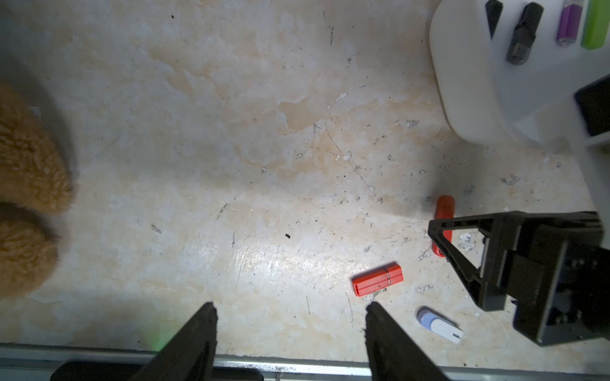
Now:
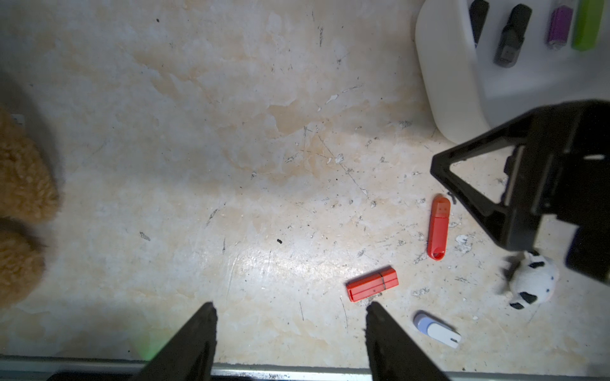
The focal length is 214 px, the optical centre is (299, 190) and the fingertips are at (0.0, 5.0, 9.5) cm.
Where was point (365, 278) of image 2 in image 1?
[370, 274]
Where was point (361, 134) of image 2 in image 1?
[369, 132]
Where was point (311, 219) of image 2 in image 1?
[319, 215]
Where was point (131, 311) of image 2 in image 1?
[141, 302]
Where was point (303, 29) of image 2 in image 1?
[314, 28]
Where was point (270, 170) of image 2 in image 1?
[280, 166]
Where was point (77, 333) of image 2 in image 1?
[88, 323]
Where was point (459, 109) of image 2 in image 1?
[474, 109]
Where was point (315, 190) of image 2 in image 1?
[323, 186]
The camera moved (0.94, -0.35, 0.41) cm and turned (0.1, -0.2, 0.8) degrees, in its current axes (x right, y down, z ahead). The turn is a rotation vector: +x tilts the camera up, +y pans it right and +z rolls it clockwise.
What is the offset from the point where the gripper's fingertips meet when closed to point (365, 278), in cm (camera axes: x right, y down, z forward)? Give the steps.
Match in image 1: (370, 274)
Lens distortion: small
Corrected for the turn = (370, 274) rotated by (-0.1, 0.2, -0.8) degrees = (372, 274)
Disparity in x = 372 - 365 = 7 px, too small to triangulate
Depth: about 22.9 cm
Right of the camera: about 7.0 cm
Down from the camera: about 8.9 cm
Offset = (right, down, depth) - fingertips = (7.0, 8.9, 22.9) - (0.0, 5.0, 9.5) = (7.0, 3.9, 13.4) cm
Between the fingers? no
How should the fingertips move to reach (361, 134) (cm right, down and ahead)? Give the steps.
Match in image 1: (369, 132)
Lens distortion: small
Corrected for the turn = (369, 132) rotated by (-0.1, 0.2, -0.8) degrees = (369, 131)
Disparity in x = 369 - 361 = 8 px, too small to triangulate
Depth: about 21.6 cm
Right of the camera: about 6.2 cm
Down from the camera: about -5.3 cm
Offset = (right, down, depth) - fingertips = (6.2, -5.3, 21.6) - (0.0, 5.0, 9.5) = (6.2, -10.3, 12.1) cm
Between the fingers? no
